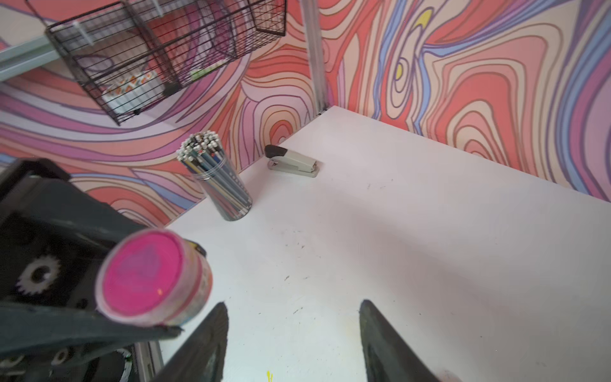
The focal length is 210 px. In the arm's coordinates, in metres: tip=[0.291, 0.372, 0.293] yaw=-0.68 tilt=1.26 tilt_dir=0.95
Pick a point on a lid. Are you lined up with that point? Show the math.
Lid: pixel (142, 274)
Where the gripper would land, going straight down: below the image
Offset right in the image ≈ -0.050 m
Offset up in the image ≈ 0.003 m
Image right, in the arm's axes = (cos(yaw), sin(yaw)) = (cos(-0.68), sin(-0.68)) = (0.778, -0.629)
Image up, in the arm's axes = (-sin(yaw), cos(yaw)) = (0.629, 0.778)
Move = offset right · image right + offset up · image up = -0.050 · (0.778, -0.629) + 0.003 · (0.629, 0.778) = (-0.037, 0.034) m
New position = tip + move = (0.291, 0.372) + (-0.037, 0.034) = (0.254, 0.406) m
Distance to move = √((-0.037)² + 0.034²) = 0.050 m
Lined up (within 0.02 m)? 0.050 ≥ 0.02, so no
